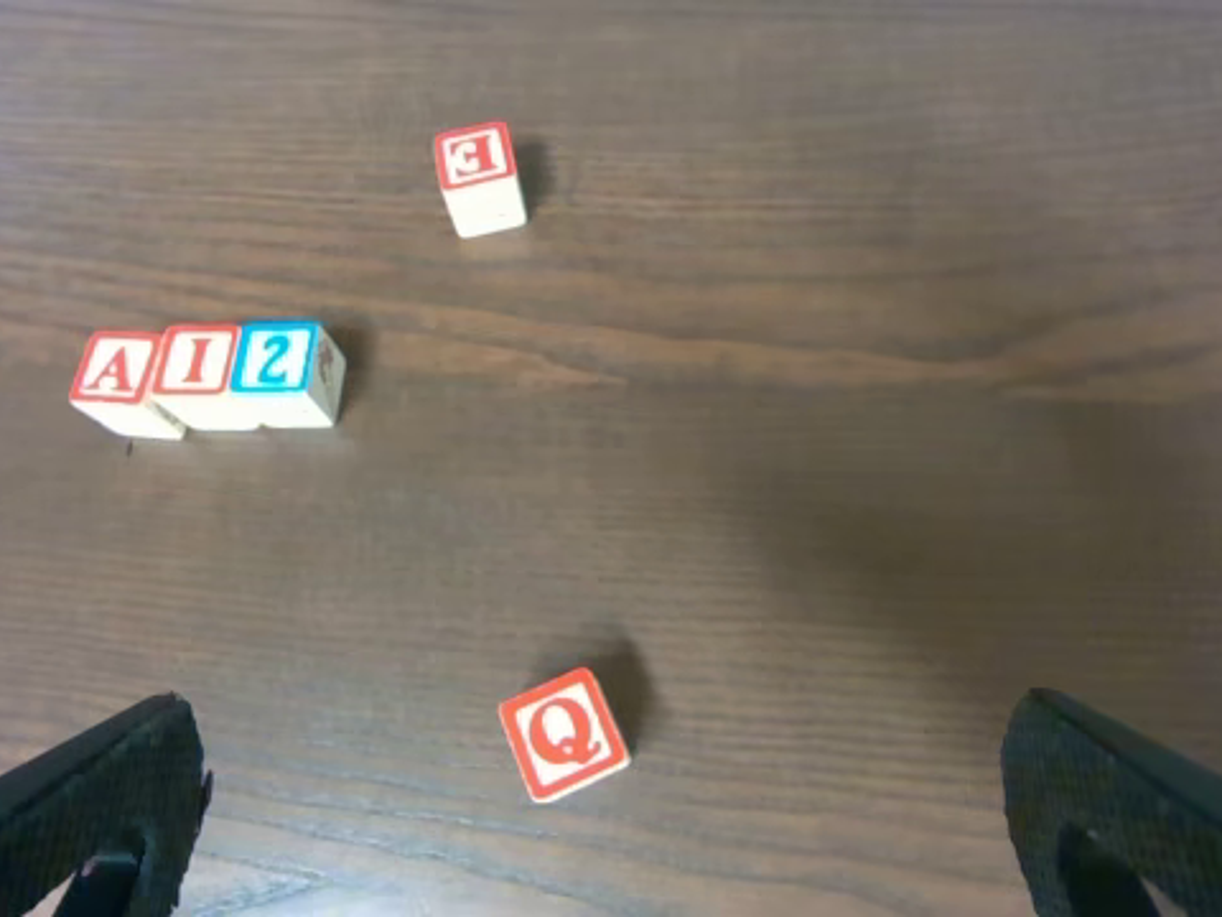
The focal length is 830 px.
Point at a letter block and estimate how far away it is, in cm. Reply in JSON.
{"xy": [108, 393], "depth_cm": 30.0}
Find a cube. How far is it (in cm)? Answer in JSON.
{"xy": [477, 166], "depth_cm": 32.4}
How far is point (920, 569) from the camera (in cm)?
28.0
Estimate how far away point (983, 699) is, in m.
0.262
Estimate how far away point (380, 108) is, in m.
0.381
